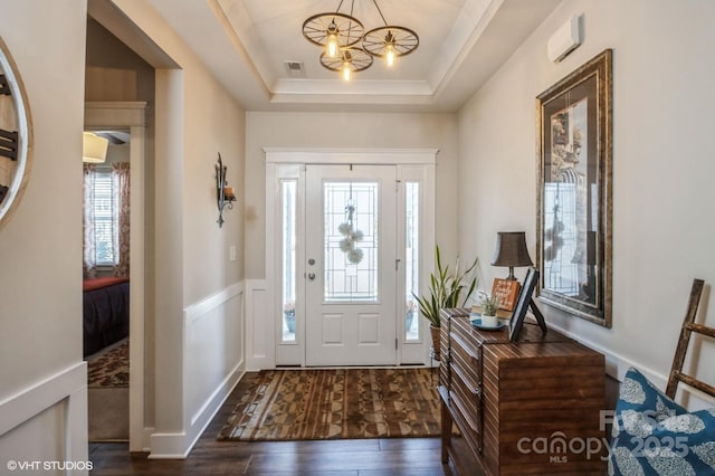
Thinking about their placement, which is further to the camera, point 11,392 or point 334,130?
point 334,130

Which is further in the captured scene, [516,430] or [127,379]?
[127,379]

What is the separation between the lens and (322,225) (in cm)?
366

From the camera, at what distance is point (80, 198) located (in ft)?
4.47

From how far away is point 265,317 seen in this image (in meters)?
3.67

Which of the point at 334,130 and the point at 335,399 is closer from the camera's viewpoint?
the point at 335,399

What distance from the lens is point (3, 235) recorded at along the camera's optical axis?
106 cm

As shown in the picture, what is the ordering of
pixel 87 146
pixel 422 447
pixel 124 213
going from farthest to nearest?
pixel 124 213
pixel 87 146
pixel 422 447

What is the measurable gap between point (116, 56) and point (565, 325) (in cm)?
311

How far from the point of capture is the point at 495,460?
4.51 feet

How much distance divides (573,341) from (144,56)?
2.68m

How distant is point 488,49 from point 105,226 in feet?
18.7

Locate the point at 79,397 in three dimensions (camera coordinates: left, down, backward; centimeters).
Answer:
(104, 59, -135)

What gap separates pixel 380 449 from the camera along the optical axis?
7.68 feet

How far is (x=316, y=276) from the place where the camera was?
3.67 metres

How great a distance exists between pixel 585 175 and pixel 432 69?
6.22 feet

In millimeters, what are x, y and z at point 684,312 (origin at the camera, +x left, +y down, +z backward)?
(-1082, 246, -1199)

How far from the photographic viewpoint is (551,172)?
6.40 ft

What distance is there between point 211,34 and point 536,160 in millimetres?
2071

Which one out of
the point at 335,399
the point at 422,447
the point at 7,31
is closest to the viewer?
the point at 7,31

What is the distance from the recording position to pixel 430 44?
2721 millimetres

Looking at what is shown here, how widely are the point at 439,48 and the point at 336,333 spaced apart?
2.73 meters

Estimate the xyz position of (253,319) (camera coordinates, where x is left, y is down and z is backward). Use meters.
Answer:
(1.05, 0.82, -3.65)
